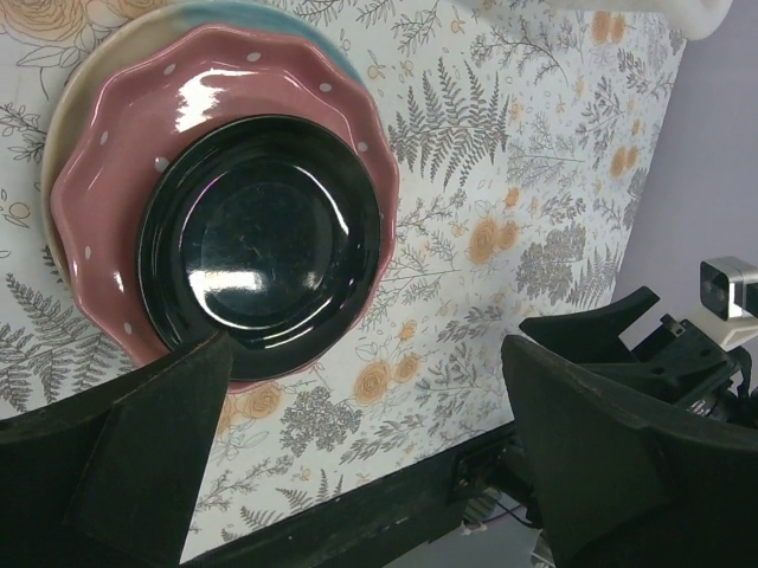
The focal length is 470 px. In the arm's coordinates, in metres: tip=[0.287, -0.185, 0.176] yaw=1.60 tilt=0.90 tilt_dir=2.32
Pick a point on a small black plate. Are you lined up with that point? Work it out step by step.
Small black plate: pixel (262, 230)
Spot straight below the gripper: (199, 264)
Offset right in the image: about 0.039 m
Offset up in the image: about 0.011 m
Image right, in the arm's axes = (cos(yaw), sin(yaw)) = (cos(1.60), sin(1.60)) = (-0.029, 1.000)
Image up, in the arm's axes = (-sin(yaw), cos(yaw)) = (-1.000, -0.029)
Move = offset right * image right + offset up * image up = 0.039 * (-0.029, 1.000) + 0.011 * (-1.000, -0.029) = (-0.012, 0.039) m
Goal = tip + move = (0.287, -0.185) + (-0.012, 0.039) = (0.275, -0.146) m
Distance to move = sqrt((-0.012)^2 + 0.039^2) = 0.041 m
Lined up (within 0.02 m)? 0.041 >= 0.02, so no
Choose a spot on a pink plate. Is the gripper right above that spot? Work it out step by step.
Pink plate: pixel (222, 73)
Spot straight below the gripper: (199, 264)
Offset right in the image: about 0.025 m
Offset up in the image: about 0.090 m
Image right, in the arm's axes = (cos(yaw), sin(yaw)) = (cos(1.60), sin(1.60)) = (-0.029, 1.000)
Image up, in the arm's axes = (-sin(yaw), cos(yaw)) = (-1.000, -0.029)
Move = offset right * image right + offset up * image up = 0.025 * (-0.029, 1.000) + 0.090 * (-1.000, -0.029) = (-0.091, 0.022) m
Goal = tip + move = (0.287, -0.185) + (-0.091, 0.022) = (0.196, -0.163) m
Distance to move = sqrt((-0.091)^2 + 0.022^2) = 0.094 m
Lined up (within 0.02 m)? 0.094 >= 0.02, so no
